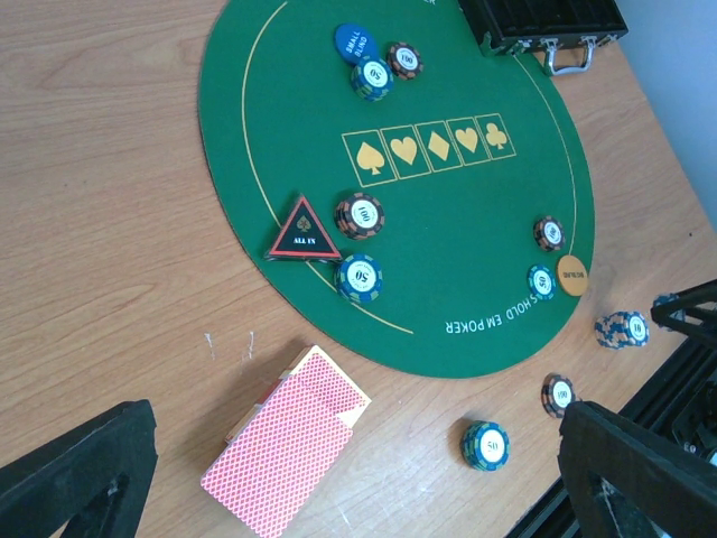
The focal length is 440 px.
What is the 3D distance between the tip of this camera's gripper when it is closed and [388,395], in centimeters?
29.0

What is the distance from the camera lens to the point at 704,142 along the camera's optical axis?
0.71 metres

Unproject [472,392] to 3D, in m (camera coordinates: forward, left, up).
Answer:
(0.413, -0.111, -0.115)

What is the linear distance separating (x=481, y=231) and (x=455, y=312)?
0.10 m

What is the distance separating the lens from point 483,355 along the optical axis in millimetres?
427

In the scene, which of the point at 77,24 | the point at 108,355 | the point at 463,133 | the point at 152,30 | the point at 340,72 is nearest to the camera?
the point at 108,355

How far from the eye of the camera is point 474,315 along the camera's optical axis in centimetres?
43.4

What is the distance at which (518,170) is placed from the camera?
0.52 m

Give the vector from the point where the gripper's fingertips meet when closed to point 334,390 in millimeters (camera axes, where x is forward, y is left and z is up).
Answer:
(239, 16, -57)

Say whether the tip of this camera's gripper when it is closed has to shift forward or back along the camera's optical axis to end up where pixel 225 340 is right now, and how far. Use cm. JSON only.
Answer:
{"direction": "forward", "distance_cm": 23.2}

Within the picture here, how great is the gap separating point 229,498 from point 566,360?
37.5cm

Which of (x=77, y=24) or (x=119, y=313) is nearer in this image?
(x=119, y=313)

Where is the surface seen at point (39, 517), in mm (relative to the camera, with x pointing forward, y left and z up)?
(63, 45, -35)

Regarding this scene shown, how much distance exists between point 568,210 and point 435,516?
1.262ft

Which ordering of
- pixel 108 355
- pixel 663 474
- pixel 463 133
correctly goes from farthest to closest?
1. pixel 463 133
2. pixel 108 355
3. pixel 663 474

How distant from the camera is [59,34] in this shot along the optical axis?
12.93 inches

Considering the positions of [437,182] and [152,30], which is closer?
[152,30]

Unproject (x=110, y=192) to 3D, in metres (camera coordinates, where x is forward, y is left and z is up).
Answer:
(0.317, 0.178, 0.058)

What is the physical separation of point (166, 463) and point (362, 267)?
0.674 ft

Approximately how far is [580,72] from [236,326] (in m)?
0.60

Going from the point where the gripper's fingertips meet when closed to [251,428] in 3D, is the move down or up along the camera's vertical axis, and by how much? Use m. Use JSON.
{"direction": "down", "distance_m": 0.070}

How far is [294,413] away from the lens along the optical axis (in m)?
0.30

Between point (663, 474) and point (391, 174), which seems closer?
point (663, 474)

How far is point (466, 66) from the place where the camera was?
520mm

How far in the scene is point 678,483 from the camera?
6.0 cm

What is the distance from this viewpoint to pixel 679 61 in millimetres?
694

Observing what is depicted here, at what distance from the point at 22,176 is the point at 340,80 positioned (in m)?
0.28
